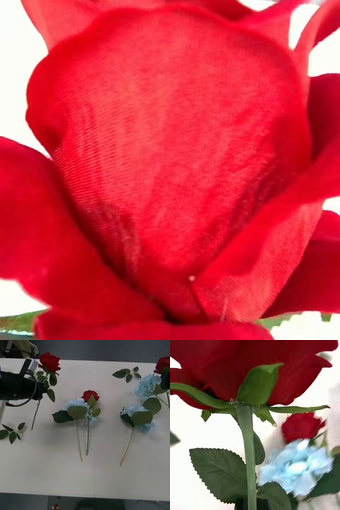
Depth-wise, which is further back, the point at column 320, row 501 or the point at column 296, row 481?
The point at column 320, row 501.
Depth-wise, which is further back, the point at column 183, row 460 or the point at column 207, row 423?
The point at column 207, row 423.
Depth-wise, which is further back, the point at column 294, row 498 or the point at column 305, row 488?
The point at column 294, row 498.
How far into the scene is the point at column 202, row 484, counting from the camera?
23.3 cm.
How far do you reckon the point at column 305, row 488 is from the point at column 320, row 501?
14.3 cm.
The point at column 294, row 498 is how far from the point at column 296, row 481?
7.2 cm.
